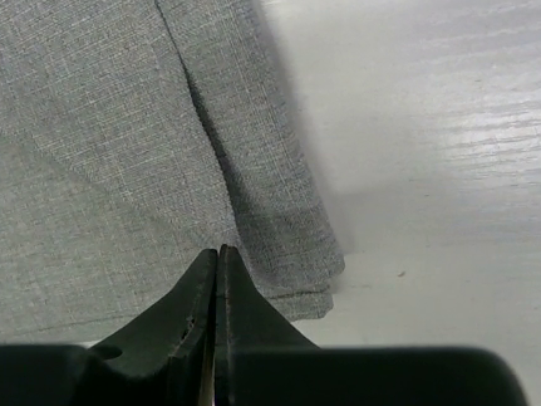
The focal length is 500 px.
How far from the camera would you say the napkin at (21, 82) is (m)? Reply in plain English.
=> 0.172 meters from the camera.
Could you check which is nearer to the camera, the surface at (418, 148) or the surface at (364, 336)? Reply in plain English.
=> The surface at (418, 148) is nearer the lens.
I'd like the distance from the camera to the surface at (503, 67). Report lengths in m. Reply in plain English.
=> It's 0.150 meters away.
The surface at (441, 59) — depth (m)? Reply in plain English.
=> It's roughly 0.152 meters from the lens.
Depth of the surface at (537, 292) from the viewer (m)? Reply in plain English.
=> Looks like 0.174 meters.
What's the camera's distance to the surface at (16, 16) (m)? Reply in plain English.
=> Roughly 0.165 meters from the viewpoint.
